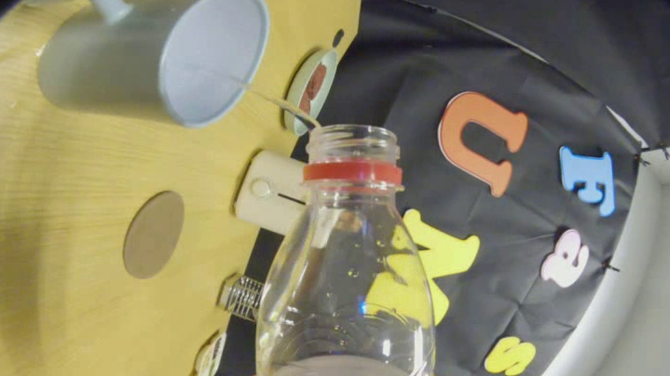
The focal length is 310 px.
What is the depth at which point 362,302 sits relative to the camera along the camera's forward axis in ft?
0.248

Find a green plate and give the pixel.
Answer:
[310,87]

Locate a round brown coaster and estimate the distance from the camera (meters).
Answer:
(154,235), 0.299 meters

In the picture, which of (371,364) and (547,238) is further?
(547,238)

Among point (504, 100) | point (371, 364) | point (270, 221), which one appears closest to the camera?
point (371, 364)

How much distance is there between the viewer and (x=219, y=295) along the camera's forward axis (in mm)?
611

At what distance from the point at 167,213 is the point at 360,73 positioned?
0.695m

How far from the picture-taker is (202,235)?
431 millimetres

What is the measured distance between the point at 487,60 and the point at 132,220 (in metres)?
1.021

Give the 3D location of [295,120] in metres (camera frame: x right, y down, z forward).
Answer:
(-0.077, -0.157, 0.596)

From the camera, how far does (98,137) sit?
6.88 inches

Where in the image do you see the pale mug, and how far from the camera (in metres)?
[157,56], 0.098 metres

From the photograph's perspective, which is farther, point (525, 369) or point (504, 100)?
point (525, 369)

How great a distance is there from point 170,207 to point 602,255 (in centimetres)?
151.8

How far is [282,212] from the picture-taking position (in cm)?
47.4

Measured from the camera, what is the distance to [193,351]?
0.547 metres

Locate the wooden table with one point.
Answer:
(16, 214)

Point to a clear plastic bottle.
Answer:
[345,298]

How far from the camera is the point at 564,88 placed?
2.676 feet

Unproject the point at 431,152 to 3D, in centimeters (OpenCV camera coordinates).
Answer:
(27.1, -12.6, 83.9)

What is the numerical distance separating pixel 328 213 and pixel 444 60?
36.77 inches

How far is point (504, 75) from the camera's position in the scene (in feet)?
2.704
